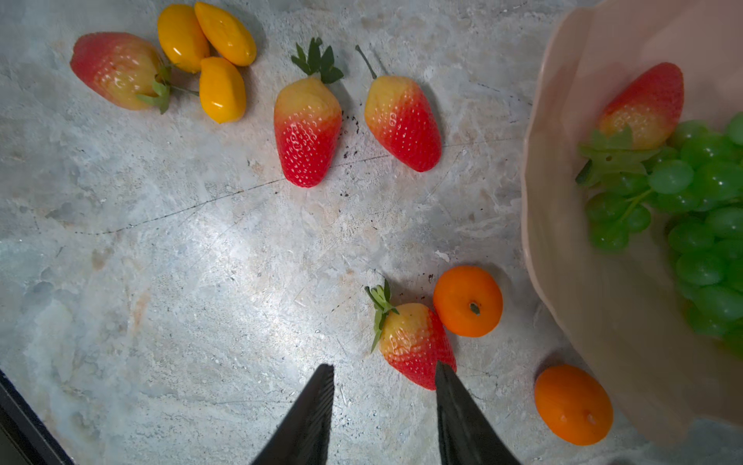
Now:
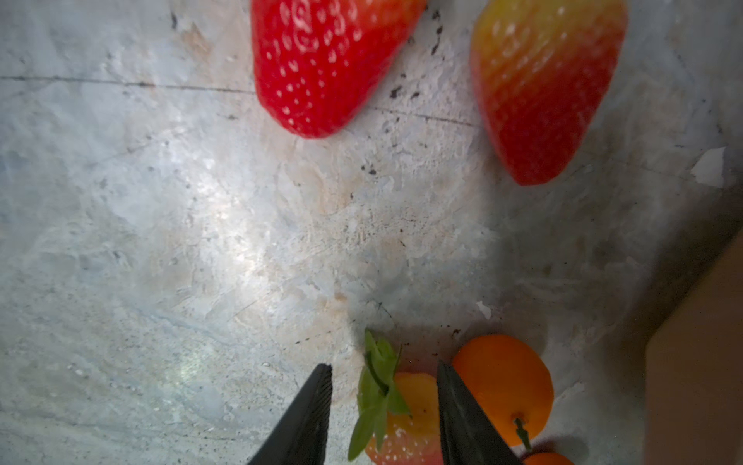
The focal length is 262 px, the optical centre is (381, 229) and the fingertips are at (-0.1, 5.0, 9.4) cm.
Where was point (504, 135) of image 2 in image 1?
[395, 151]
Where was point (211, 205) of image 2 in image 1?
[273, 238]
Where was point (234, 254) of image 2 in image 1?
[288, 261]
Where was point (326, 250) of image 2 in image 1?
[334, 245]
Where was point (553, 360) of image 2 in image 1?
[513, 281]
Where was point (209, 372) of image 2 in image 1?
[286, 345]
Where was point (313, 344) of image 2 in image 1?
[342, 309]
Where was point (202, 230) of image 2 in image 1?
[270, 253]
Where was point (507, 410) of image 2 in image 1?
[465, 301]
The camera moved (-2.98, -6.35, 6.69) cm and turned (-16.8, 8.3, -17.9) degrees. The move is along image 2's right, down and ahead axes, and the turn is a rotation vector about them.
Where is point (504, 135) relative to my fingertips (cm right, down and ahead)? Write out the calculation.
Match in image 1: (395, 151)
Lens distortion: small
With the camera's turn undone = (395, 151) rotated by (16.8, -8.3, 17.9) degrees = (396, 62)
Parallax in x = 396 - 504 = -108 px
Pixels from centre = 396 - 381 = 15 px
Depth = (focal length * move right - pixels from centre * move ahead) / parallax = (262 * (-2.98) - 15 * 6.69) / (-108) = (-780.76 - 100.35) / (-108) = -881.11 / (-108) = 8.2 cm
Right of the camera: about 3.8 cm
Down from the camera: about -2.7 cm
Offset = (right, down, depth) - fingertips = (3.8, -2.7, 8.2) - (-0.1, 5.0, 9.4) = (3.9, -7.7, -1.2) cm
Would closing now pinch that exact spot? no
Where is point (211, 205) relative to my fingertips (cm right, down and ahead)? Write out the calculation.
Match in image 1: (273, 238)
Lens distortion: small
With the camera's turn undone = (273, 238) rotated by (16.8, -8.3, 17.9) degrees = (234, 113)
Parallax in y = 113 - 205 = -92 px
Pixels from centre = 113 - 229 = -116 px
Depth = (focal length * move down - pixels from centre * move ahead) / parallax = (262 * (-6.35) - (-116) * 6.69) / (-92) = (-1663.7 - (-776.04)) / (-92) = -887.66 / (-92) = 9.6 cm
Right of the camera = (x - centre x) * depth / focal length = (211 - 381) * 9.6 / 262 = -6.2 cm
Down from the camera = (y - centre y) * depth / focal length = (205 - 229) * 9.6 / 262 = -0.9 cm
Offset = (right, down, depth) - fingertips = (-6.2, -0.9, 9.6) - (-0.1, 5.0, 9.4) = (-6.1, -5.9, 0.2) cm
Would closing now pinch that exact spot? no
